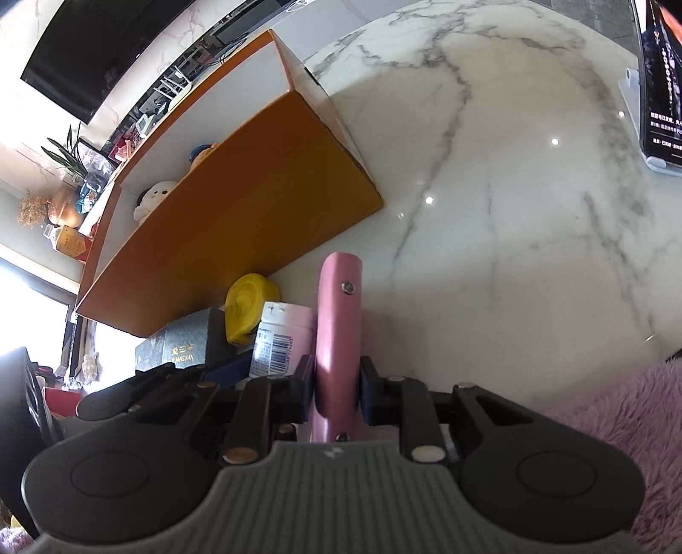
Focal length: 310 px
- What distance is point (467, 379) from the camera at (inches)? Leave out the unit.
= 6.2
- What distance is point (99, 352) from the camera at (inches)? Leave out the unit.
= 17.5
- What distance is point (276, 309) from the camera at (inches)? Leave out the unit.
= 7.4
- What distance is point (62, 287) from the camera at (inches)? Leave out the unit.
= 79.0
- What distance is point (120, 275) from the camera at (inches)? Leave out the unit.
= 8.5
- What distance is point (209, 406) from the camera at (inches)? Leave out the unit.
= 3.0
